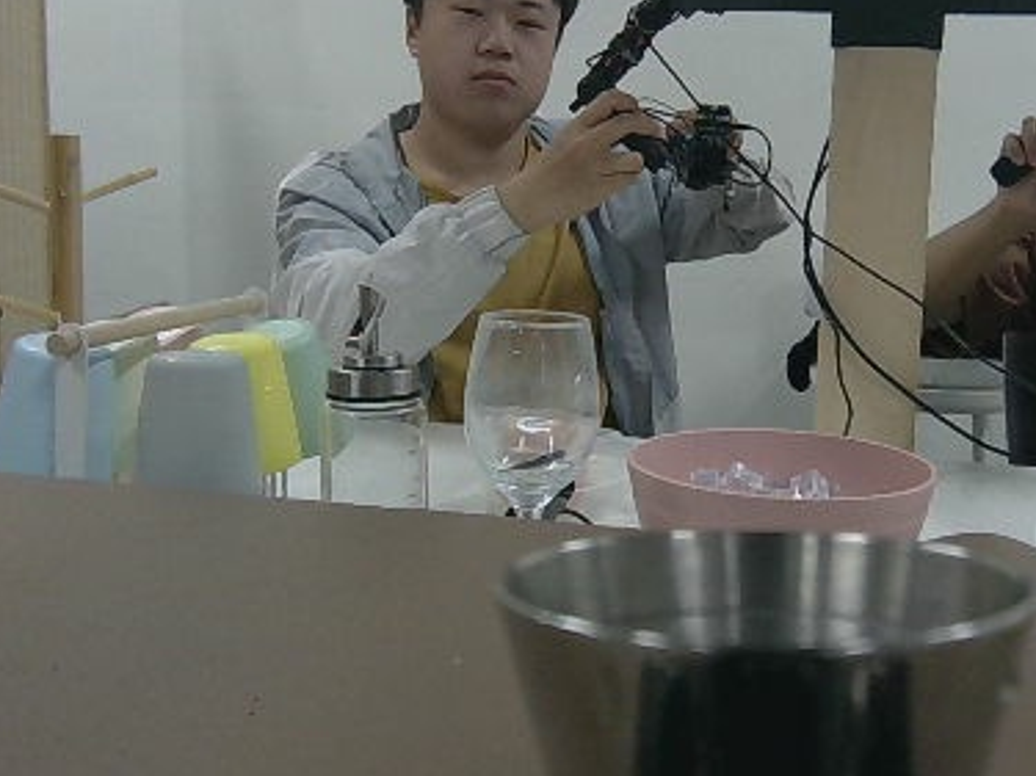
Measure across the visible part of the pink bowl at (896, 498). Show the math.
True span ≈ 19.8 cm
Opposite edges: (630, 476), (931, 486)
Apparent span = √((931 - 630)² + (486 - 476)²) = 301 px
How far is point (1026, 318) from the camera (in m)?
1.63
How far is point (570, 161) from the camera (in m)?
1.20
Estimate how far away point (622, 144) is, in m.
1.20
